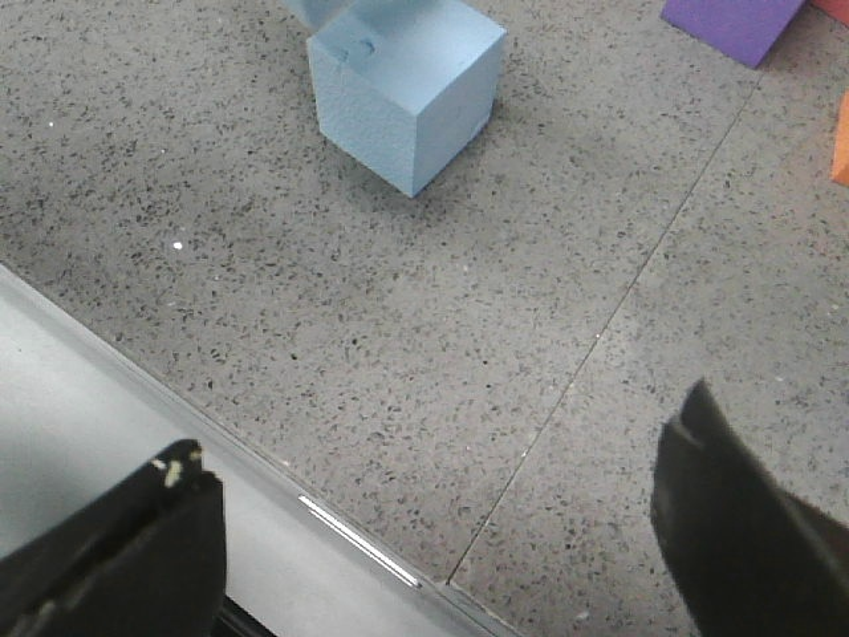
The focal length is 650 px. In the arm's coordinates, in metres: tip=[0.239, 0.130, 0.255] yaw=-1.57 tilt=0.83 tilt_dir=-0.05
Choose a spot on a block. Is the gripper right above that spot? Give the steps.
Block: at (405, 69)
Spot straight below the gripper: (419, 565)
Gap right in the image: about -0.005 m
Gap up in the image: about 0.179 m
Image right, in the arm's axes = (cos(yaw), sin(yaw)) = (cos(-1.57), sin(-1.57)) = (0.001, -1.000)
Image up, in the arm's axes = (-sin(yaw), cos(yaw)) = (1.000, 0.001)
Move = gap right * image right + gap up * image up = -0.005 * (0.001, -1.000) + 0.179 * (1.000, 0.001) = (0.179, 0.005) m
Goal = tip + move = (0.239, 0.130) + (0.179, 0.005) = (0.418, 0.135) m
Distance to move = sqrt(0.179^2 + 0.005^2) = 0.179 m
Lined up (within 0.02 m)? 0.179 >= 0.02, so no
